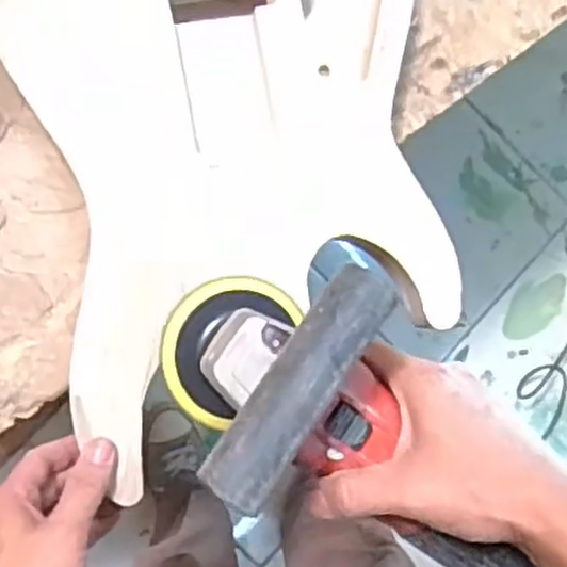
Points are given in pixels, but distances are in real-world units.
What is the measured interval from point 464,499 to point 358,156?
9.54 inches

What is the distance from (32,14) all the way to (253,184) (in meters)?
0.181

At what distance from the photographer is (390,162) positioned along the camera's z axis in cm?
54.2

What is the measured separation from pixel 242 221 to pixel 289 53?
0.124 m

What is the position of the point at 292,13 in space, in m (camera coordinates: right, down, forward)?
(0.006, -0.187, 0.540)

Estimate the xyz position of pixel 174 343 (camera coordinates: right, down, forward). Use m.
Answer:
(-0.069, 0.038, 0.505)

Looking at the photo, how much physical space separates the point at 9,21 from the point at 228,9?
0.476 feet

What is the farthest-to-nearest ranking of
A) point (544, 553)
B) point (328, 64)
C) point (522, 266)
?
point (522, 266), point (328, 64), point (544, 553)

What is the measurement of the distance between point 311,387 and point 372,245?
19.8 centimetres

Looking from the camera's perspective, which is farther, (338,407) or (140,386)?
(140,386)

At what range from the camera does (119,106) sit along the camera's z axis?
0.519 m

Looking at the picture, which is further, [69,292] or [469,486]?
[69,292]

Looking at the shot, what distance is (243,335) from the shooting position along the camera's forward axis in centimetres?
43.9

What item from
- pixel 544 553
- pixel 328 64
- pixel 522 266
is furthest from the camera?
pixel 522 266

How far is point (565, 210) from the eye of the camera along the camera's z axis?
4.451 feet

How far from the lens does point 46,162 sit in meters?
0.553

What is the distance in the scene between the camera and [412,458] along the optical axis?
41.5 centimetres

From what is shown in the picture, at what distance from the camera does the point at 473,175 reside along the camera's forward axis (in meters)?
1.343

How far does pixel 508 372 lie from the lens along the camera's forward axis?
1.294m

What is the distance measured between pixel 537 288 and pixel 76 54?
3.330ft

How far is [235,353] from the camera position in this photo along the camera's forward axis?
17.20 inches

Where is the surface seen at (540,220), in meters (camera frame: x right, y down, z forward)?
(0.436, -0.108, 1.348)

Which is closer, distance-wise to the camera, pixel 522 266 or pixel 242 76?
pixel 242 76
